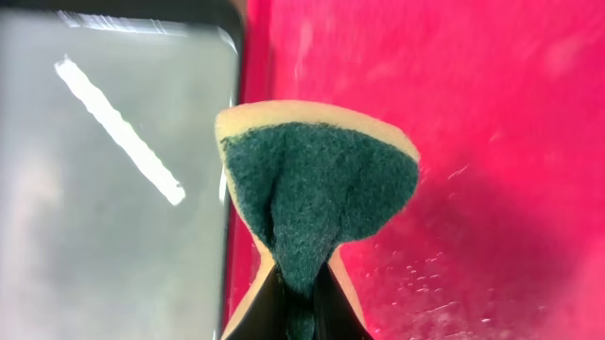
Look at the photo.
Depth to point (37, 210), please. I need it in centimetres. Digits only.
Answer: 19.8
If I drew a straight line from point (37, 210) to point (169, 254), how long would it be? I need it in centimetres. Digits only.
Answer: 9.1
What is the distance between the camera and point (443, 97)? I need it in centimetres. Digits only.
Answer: 21.4
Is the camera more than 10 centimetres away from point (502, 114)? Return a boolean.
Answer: true
